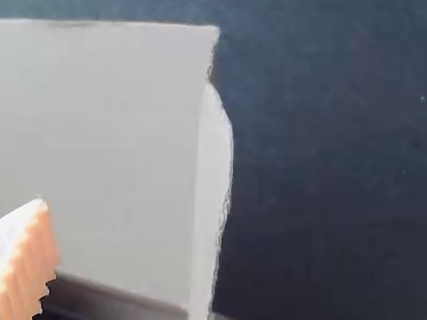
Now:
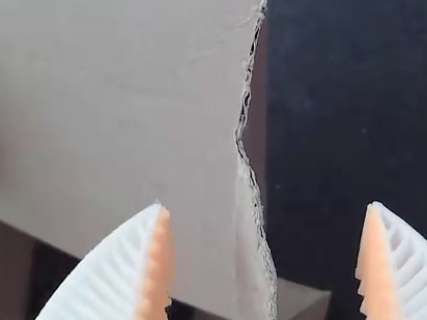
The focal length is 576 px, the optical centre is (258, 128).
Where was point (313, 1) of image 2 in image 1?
[233, 106]
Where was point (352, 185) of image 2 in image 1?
[265, 243]
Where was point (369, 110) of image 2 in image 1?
[277, 185]
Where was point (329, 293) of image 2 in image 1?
out of view
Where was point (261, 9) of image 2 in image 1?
[211, 45]
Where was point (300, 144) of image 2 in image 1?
hidden
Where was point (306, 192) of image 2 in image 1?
[227, 250]
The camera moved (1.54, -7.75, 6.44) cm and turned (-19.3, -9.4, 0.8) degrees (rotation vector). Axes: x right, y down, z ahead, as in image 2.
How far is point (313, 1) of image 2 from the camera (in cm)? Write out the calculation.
Same point in image 1: (233, 106)
Lens distortion: small
With the camera's turn undone = (233, 106) rotated by (19.3, 9.4, -0.8) degrees = (329, -100)
Parallax in y = -100 − 1 = -101 px
Pixels from centre = -100 − 128 = -228 px
Depth = (focal length × move down − pixels from centre × move ahead) / parallax = (576 × (-7.75) − (-228) × 6.44) / (-101) = (-4464 − (-1468.32)) / (-101) = -2995.68 / (-101) = 29.7 cm
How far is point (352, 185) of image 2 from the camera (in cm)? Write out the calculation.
Same point in image 1: (265, 243)
Lens distortion: small
With the camera's turn undone = (265, 243) rotated by (19.3, 9.4, -0.8) degrees = (361, 46)
Parallax in y = 46 − 185 = -139 px
Pixels from centre = 46 − 128 = -82 px
Depth = (focal length × move down − pixels from centre × move ahead) / parallax = (576 × (-7.75) − (-82) × 6.44) / (-139) = (-4464 − (-528.08)) / (-139) = -3935.92 / (-139) = 28.3 cm
